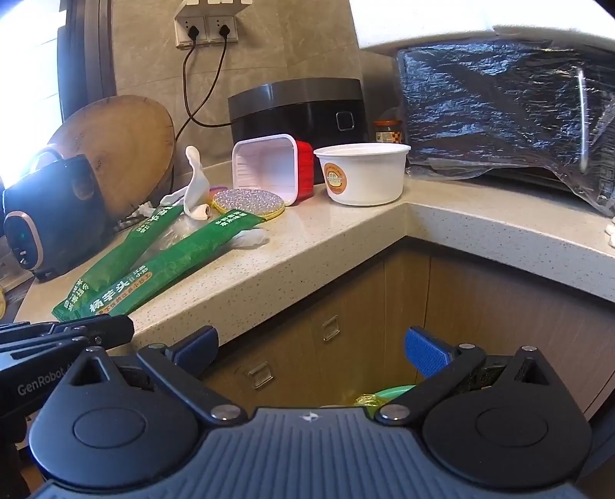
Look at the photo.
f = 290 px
**Which is nearer to the camera, would you say: the surface at (417, 268) or the surface at (371, 397)?
A. the surface at (371, 397) B. the surface at (417, 268)**
B.

**Which is nearer to the camera, would you say: the surface at (293, 93) or the surface at (487, 258)?
A. the surface at (293, 93) B. the surface at (487, 258)**
B.

**Which is nearer to the camera, would you say: the surface at (267, 328) or the surface at (471, 165)?
A. the surface at (267, 328) B. the surface at (471, 165)**
A.

**Range to the surface at (241, 319)?
A. 10.0 in B. 14.5 in**
A.

**How much distance lies between the surface at (371, 397) and the surface at (267, 328), point to point?
A. 5.7 in B. 12.3 in**
B.

